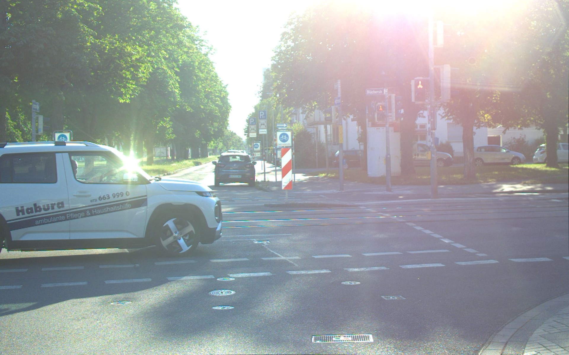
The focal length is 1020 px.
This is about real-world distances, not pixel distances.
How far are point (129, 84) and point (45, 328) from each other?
46839 millimetres

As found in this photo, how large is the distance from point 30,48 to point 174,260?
25555 mm

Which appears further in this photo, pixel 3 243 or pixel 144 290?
pixel 3 243

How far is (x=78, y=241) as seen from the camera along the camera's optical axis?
13300 mm

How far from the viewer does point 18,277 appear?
1209 centimetres

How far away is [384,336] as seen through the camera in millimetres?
8252

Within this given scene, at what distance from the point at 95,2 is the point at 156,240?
32.9 metres

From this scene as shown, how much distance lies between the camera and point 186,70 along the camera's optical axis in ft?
262

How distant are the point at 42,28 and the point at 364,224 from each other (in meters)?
21.8

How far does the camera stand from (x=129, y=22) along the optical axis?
149 ft

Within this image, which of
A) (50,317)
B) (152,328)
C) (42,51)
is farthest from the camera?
(42,51)

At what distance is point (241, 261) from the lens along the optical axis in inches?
521

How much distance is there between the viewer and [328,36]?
43.8 metres

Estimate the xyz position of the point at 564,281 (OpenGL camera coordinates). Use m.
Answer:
(3.14, -1.19, -11.32)

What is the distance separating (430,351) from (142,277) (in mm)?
5044

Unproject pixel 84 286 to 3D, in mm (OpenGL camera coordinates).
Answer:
(-2218, -1256, -11348)

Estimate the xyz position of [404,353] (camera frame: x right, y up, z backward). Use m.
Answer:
(0.92, -1.35, -7.66)

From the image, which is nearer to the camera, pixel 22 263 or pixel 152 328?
pixel 152 328

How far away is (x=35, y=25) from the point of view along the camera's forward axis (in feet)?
129

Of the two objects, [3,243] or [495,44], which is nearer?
[3,243]

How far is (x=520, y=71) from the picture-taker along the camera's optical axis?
3501 cm

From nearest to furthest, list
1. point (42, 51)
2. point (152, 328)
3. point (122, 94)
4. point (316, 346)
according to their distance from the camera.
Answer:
1. point (316, 346)
2. point (152, 328)
3. point (42, 51)
4. point (122, 94)

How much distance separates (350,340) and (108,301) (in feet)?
10.3
